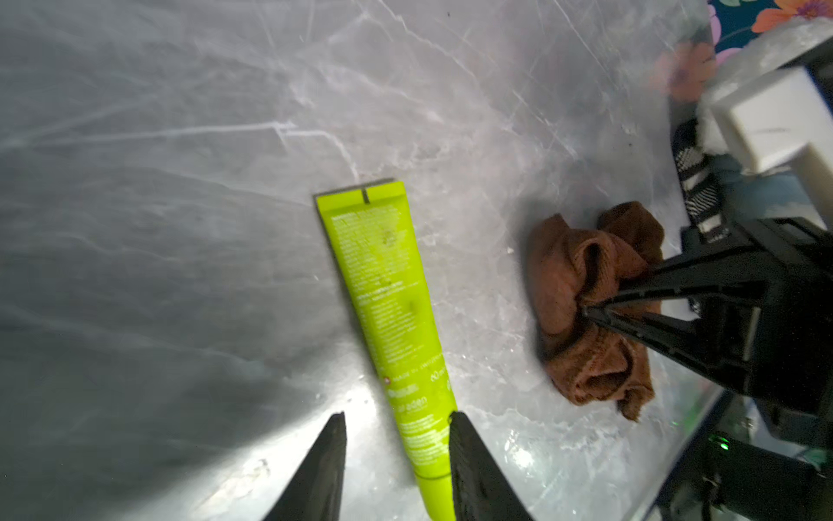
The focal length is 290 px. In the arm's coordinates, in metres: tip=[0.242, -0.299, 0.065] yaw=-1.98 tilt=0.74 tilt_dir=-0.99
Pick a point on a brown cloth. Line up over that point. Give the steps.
Brown cloth: at (579, 261)
Where the gripper would land: (358, 386)
Gap right in the image ≈ 0.116 m
Gap up in the image ≈ 0.058 m
Image right, in the arm's axes = (cos(yaw), sin(yaw)) = (cos(-1.98), sin(-1.98)) = (-0.398, -0.917)
Image up, in the arm's axes = (-sin(yaw), cos(yaw)) = (0.917, -0.398)
Move = gap right × image right + gap up × image up = 0.116 × (-0.398, -0.917) + 0.058 × (0.917, -0.398) = (0.007, -0.129) m
Goal = tip + move = (0.242, -0.299) + (0.007, -0.129) = (0.249, -0.428) m
Length of the move = √(0.007² + (-0.129)²) = 0.129 m
Lined up before moving (within 0.02 m)? 0.129 ≥ 0.02, so no
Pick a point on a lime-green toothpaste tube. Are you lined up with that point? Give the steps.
Lime-green toothpaste tube: at (365, 215)
Where the gripper would land: (358, 386)
Gap right in the image ≈ -0.003 m
Gap up in the image ≈ 0.074 m
Image right, in the arm's axes = (cos(yaw), sin(yaw)) = (cos(-1.98), sin(-1.98)) = (-0.398, -0.917)
Image up, in the arm's axes = (-sin(yaw), cos(yaw)) = (0.917, -0.398)
Move = gap right × image right + gap up × image up = -0.003 × (-0.398, -0.917) + 0.074 × (0.917, -0.398) = (0.069, -0.027) m
Goal = tip + move = (0.242, -0.299) + (0.069, -0.027) = (0.311, -0.326) m
Length of the move = √(0.069² + (-0.027)²) = 0.074 m
Lined up (within 0.02 m)? 0.074 ≥ 0.02, so no
